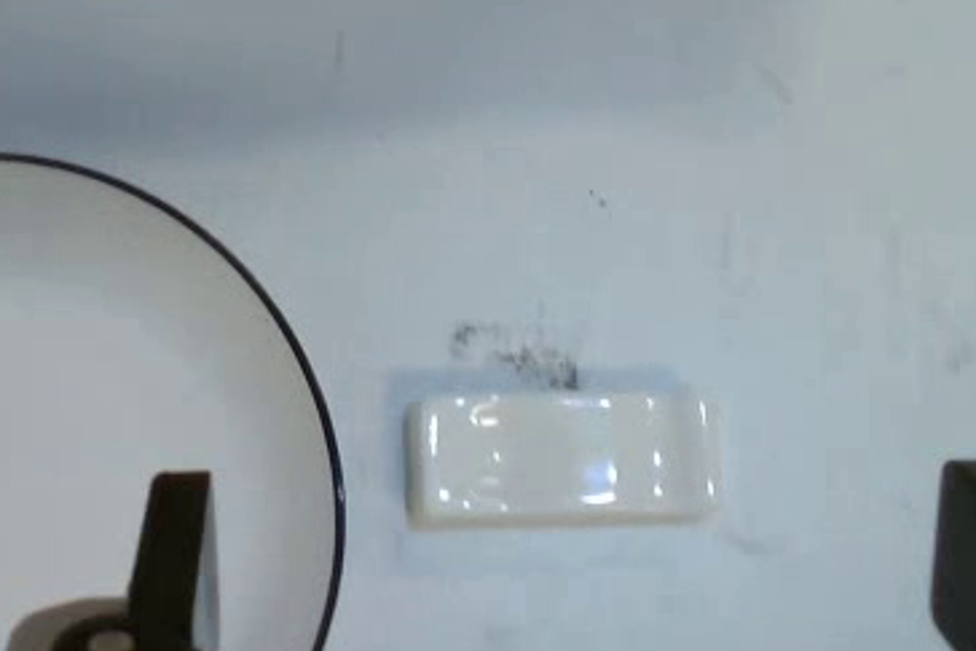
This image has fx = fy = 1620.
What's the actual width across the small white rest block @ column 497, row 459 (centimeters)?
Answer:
3.2cm.
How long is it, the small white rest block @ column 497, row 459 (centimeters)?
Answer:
7.6cm.
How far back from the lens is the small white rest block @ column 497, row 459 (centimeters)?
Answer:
40.0cm.
